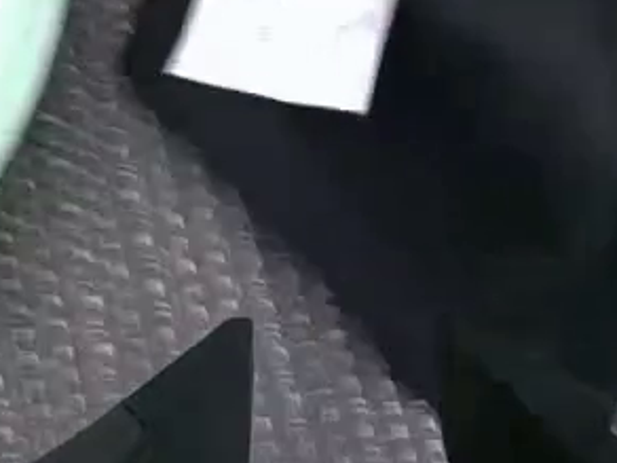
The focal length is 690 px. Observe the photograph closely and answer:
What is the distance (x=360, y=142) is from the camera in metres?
0.161

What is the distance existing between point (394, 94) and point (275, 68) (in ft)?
0.093

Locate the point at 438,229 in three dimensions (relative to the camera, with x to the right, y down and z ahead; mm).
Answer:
(30, -1, 161)

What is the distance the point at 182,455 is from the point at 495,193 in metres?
0.116

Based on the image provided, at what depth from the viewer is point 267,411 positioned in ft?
0.489

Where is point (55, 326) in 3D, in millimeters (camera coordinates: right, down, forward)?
(-53, 20, 141)

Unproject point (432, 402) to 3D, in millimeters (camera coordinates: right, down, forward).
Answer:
(28, 39, 159)

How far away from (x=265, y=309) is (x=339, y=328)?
0.058 ft

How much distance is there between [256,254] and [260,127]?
0.029m

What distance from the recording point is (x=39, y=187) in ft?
0.481

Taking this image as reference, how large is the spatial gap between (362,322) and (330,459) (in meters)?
0.031

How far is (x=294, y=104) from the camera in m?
0.160

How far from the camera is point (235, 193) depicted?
158mm

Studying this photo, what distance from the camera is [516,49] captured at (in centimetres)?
16.3

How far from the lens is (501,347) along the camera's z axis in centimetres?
9.5

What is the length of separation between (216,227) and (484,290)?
0.063 meters

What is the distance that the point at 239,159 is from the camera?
0.517 feet

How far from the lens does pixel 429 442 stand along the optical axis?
15.7 centimetres
